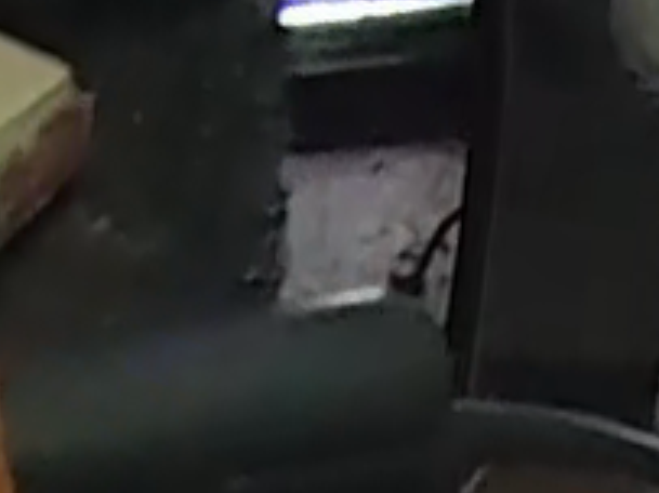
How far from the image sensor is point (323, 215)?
1686mm

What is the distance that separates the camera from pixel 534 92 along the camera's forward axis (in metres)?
1.316

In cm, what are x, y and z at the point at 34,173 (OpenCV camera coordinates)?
(-8.0, -2.0, 51.9)

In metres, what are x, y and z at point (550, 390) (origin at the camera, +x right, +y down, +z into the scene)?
(0.169, 0.111, 1.458)

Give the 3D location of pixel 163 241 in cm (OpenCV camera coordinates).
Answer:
(-4.7, -0.1, 54.1)

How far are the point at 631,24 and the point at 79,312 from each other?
0.548ft

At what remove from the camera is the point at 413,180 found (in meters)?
1.732

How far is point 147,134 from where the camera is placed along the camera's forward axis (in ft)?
1.846

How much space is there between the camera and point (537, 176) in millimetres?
1350

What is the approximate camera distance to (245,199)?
552 mm

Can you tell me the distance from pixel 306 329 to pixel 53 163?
0.388 feet

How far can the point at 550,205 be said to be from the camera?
138.5cm

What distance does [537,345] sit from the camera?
1.443m

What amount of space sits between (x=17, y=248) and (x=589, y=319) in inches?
37.57

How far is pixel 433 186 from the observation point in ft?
5.668
